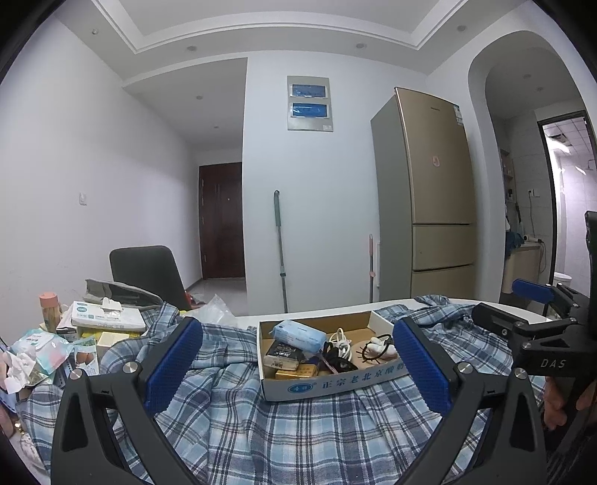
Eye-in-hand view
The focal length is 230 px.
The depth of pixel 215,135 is 10.6 feet.
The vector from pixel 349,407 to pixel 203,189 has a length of 14.4 feet.
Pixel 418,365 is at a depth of 0.3 feet.
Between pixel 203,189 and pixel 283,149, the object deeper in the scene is pixel 203,189.
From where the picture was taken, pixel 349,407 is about 0.8 feet away.
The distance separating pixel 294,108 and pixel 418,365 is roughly 5.7 feet.
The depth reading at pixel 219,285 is 12.2 feet.
